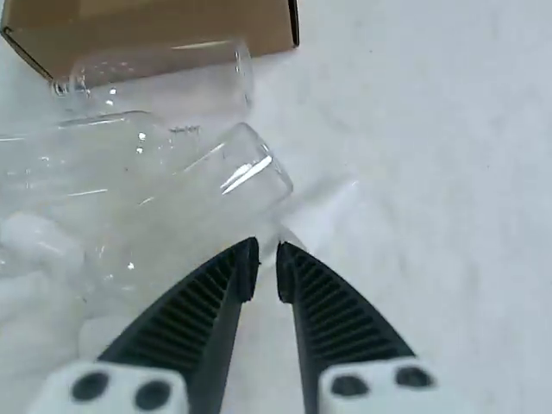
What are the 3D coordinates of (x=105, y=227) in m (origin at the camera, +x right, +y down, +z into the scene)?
(-0.097, 0.011, 0.212)

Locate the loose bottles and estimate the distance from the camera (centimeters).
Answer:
(246,172), 21.4 centimeters

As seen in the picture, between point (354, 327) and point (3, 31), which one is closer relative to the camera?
point (354, 327)

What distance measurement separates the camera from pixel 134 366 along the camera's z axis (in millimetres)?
78

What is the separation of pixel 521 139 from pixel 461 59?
0.198 ft

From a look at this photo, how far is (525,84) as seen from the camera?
217mm

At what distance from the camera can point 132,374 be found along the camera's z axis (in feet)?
0.243

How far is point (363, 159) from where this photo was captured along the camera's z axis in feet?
0.692

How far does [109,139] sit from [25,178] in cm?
5.5

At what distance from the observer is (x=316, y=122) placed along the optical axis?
22.4 cm

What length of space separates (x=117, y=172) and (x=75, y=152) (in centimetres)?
3.4

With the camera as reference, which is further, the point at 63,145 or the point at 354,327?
the point at 63,145

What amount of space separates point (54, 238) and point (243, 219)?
10.2 centimetres

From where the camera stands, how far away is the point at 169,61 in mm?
240

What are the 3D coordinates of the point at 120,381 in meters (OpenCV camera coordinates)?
(-0.030, 0.032, 0.072)

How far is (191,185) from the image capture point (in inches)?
8.47

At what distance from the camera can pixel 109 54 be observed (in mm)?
233
